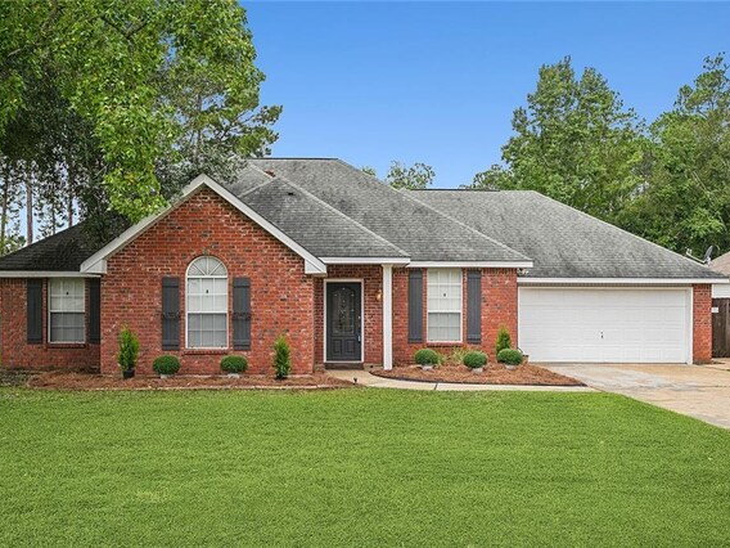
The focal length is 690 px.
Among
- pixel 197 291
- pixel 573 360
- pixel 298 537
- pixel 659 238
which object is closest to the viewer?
pixel 298 537

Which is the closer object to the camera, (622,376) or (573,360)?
(622,376)

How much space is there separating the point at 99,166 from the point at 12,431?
7.04m

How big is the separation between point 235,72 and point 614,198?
2928 centimetres

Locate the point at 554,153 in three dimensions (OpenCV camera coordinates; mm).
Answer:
(10558, -6698, 38975)

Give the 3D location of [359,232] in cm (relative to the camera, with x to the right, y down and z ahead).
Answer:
(-15, -104, 1736)

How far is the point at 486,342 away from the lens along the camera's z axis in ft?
58.7

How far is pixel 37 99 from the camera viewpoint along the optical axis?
13.7m

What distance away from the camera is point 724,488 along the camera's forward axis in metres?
6.91

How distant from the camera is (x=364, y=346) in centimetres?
1774

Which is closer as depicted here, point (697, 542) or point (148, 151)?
point (697, 542)

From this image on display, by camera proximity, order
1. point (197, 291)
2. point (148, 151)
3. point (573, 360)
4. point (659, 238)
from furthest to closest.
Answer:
point (659, 238) > point (573, 360) > point (197, 291) > point (148, 151)

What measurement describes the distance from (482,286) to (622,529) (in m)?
12.5

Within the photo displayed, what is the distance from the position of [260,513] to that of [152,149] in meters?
8.14

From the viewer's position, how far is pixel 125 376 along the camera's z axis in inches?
574

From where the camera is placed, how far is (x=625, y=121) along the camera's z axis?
4157 cm

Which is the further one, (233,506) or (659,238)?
(659,238)

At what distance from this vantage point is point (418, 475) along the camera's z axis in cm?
722

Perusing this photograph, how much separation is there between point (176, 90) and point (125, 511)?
13805mm

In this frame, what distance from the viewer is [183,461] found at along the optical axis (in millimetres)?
7669

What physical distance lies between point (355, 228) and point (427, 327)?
3.18 m

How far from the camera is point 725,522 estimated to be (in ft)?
19.3

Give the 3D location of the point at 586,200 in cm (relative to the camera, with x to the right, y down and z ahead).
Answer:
(1185, -395, 3745)
